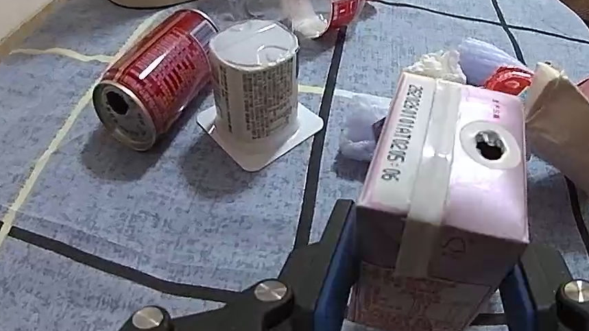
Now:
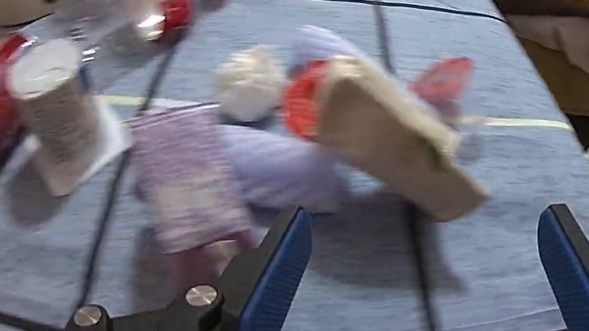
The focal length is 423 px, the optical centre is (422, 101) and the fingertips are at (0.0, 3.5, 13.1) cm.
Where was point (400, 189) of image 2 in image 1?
[570, 173]
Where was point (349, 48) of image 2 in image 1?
[513, 60]
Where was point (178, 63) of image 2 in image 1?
[349, 60]
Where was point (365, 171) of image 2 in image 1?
[542, 158]
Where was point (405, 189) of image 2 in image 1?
[577, 173]
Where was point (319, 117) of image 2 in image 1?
[530, 107]
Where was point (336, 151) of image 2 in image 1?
[539, 136]
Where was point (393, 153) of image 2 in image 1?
[585, 140]
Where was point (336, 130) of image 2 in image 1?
[542, 119]
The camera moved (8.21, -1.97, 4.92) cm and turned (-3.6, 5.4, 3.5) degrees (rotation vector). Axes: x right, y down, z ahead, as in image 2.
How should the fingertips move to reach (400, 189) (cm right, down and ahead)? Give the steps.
Match in image 1: (570, 173)
Lens distortion: too large to triangulate
Depth ≈ 18.8 cm
Right of the camera = (x - centre x) × depth / focal length = (400 - 422) × 18.8 / 423 = -1.0 cm
Down from the camera = (y - centre y) × depth / focal length = (189 - 101) × 18.8 / 423 = 3.9 cm
Offset = (right, down, depth) - fingertips = (-1.0, 3.9, 18.8) - (0.0, 3.5, 13.1) = (-1.0, 0.4, 5.7) cm
If I closed now, would that point be between the fingertips? no
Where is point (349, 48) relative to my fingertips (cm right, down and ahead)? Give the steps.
Match in image 1: (513, 60)
Lens distortion: small
Without the rotation = (513, 60) rotated by (3.6, -5.4, -3.5) degrees = (469, 30)
Shift in x = 469 - 349 = 120 px
Pixels from centre = 469 - 422 = 47 px
Depth = (focal length × move right - pixels from centre × move ahead) / shift = (423 × 8.21 - 47 × 4.92) / 120 = (3472.83 - 231.24) / 120 = 3241.59 / 120 = 27.0 cm
Right of the camera = (x - centre x) × depth / focal length = (349 - 422) × 27.0 / 423 = -4.7 cm
Down from the camera = (y - centre y) × depth / focal length = (48 - 101) × 27.0 / 423 = -3.4 cm
Offset = (right, down, depth) - fingertips = (-4.7, -3.4, 27.0) - (0.0, 3.5, 13.1) = (-4.7, -6.9, 13.9) cm
If I closed now, would that point be between the fingertips? no
